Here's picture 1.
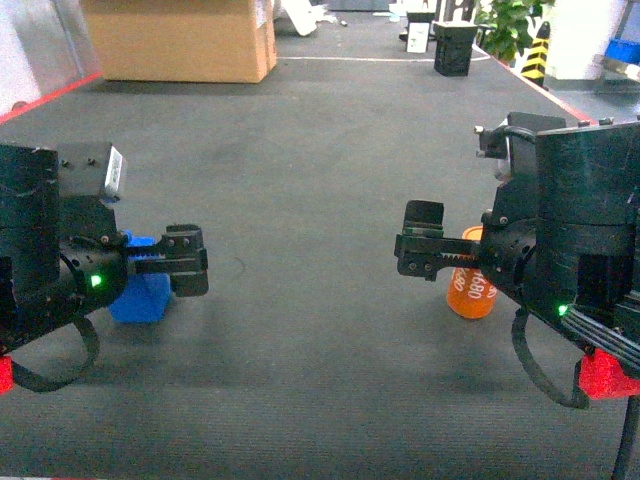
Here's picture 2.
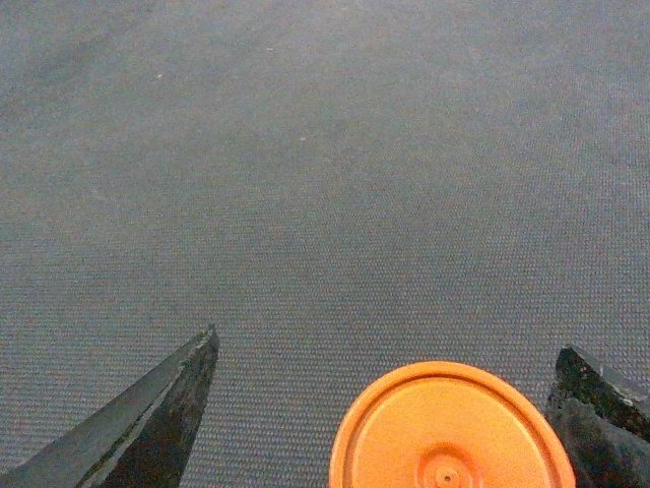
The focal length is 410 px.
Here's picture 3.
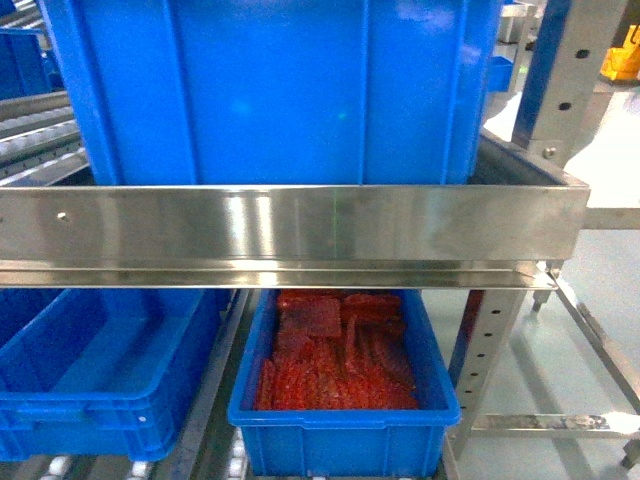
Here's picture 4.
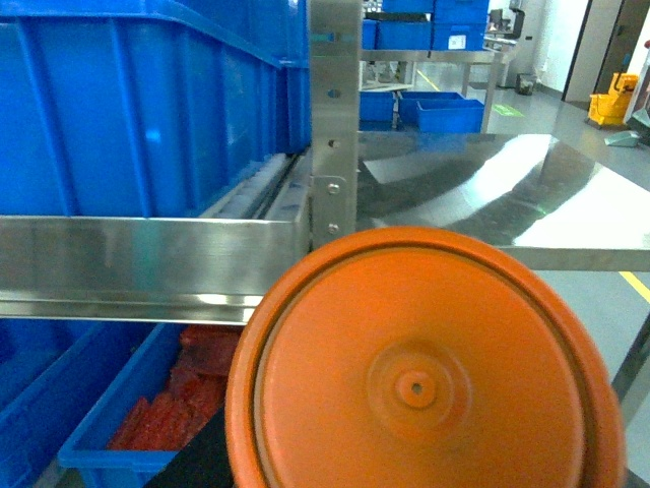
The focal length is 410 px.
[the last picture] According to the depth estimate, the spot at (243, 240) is thirty-four centimetres from the camera.
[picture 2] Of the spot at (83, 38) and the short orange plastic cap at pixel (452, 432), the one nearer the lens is the short orange plastic cap at pixel (452, 432).
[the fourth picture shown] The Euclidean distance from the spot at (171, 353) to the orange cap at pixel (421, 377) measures ninety-six centimetres.
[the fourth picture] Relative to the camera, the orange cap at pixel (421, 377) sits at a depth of eight centimetres.
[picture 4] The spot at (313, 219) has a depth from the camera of forty-six centimetres.
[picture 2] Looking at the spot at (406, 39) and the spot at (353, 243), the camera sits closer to the spot at (353, 243).
